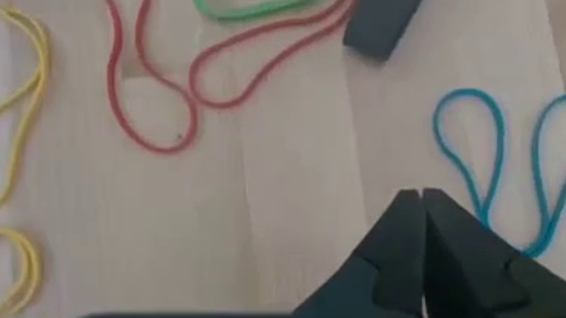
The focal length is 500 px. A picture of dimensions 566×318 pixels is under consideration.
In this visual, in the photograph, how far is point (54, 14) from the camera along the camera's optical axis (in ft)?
0.746

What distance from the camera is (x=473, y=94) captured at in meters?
0.201

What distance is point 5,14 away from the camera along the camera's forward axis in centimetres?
22.9

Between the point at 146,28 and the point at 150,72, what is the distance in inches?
0.79

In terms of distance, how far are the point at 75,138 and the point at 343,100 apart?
0.111m

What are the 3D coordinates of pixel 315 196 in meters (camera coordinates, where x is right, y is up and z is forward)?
(0.014, -0.015, 0.203)

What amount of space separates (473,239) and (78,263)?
6.84 inches

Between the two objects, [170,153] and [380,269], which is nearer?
[380,269]

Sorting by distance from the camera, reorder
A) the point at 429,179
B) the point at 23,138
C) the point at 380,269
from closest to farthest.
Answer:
the point at 380,269
the point at 429,179
the point at 23,138

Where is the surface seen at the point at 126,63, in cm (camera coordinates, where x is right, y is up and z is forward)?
(-6.5, 4.1, 22.0)

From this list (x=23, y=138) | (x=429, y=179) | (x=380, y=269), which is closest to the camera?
(x=380, y=269)

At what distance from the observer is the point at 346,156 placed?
0.669 feet

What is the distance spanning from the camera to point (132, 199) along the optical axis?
211 millimetres

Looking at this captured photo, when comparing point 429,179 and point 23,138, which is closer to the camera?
point 429,179

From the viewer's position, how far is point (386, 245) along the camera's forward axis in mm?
78

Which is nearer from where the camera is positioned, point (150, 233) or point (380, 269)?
point (380, 269)

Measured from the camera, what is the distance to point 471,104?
7.91 inches

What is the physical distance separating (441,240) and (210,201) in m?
0.140

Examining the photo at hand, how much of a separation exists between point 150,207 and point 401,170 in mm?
102

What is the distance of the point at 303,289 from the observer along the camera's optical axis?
198mm

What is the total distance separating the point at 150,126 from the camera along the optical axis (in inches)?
8.47

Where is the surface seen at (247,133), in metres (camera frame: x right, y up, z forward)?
(-0.014, 0.011, 0.210)

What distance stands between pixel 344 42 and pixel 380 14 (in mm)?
18
